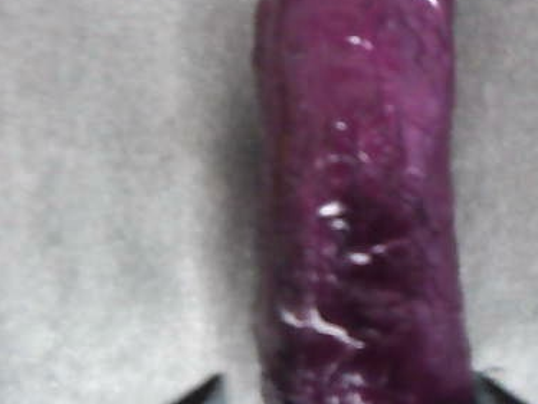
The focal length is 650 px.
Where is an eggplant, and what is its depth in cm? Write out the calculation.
Position in the image: (360, 239)
Edges: (261, 233), (453, 222)
Size in pixels = √((453 - 261)² + (233 - 222)²) = 192 px
Physical size ≈ 3.4 cm
Distance from the camera = focal length · physical size / size in pixels = 650 · 3.4 / 192 = 11.5 cm
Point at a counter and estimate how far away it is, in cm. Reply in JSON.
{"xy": [42, 166], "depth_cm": 14.3}
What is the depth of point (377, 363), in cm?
10.8
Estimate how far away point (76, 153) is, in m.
0.142
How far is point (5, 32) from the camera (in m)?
0.136
